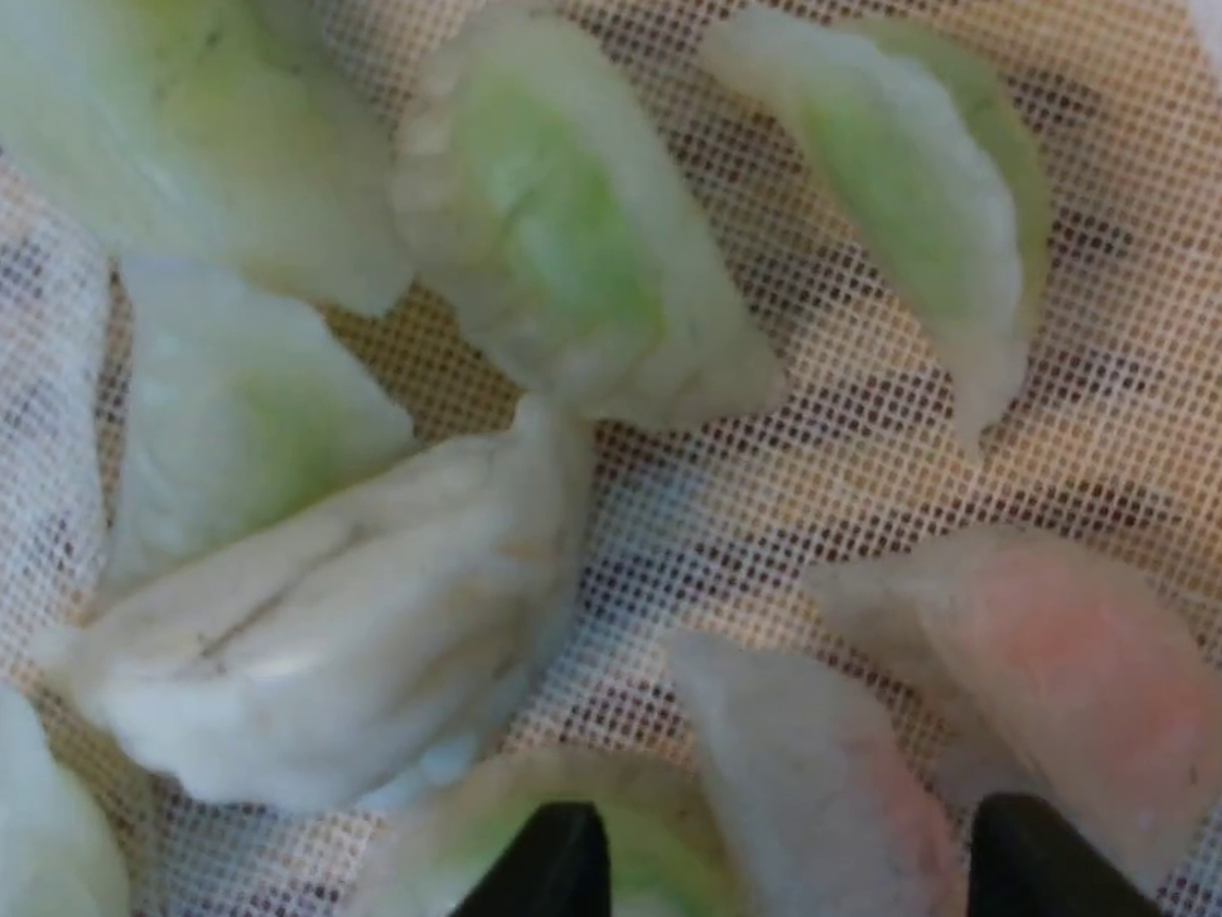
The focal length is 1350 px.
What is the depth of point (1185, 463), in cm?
14.2
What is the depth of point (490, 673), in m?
0.126
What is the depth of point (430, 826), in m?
0.140
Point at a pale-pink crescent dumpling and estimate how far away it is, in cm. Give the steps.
Position in the image: (851, 839)
Opposite edges: (742, 877), (941, 805)
Size in the image = sqrt((941 - 742)^2 + (877 - 805)^2) = 212 px
Physical size: about 2.0 cm
Depth = focal length * physical size / size in the image = 1350 * 2.0 / 212 = 12.7 cm
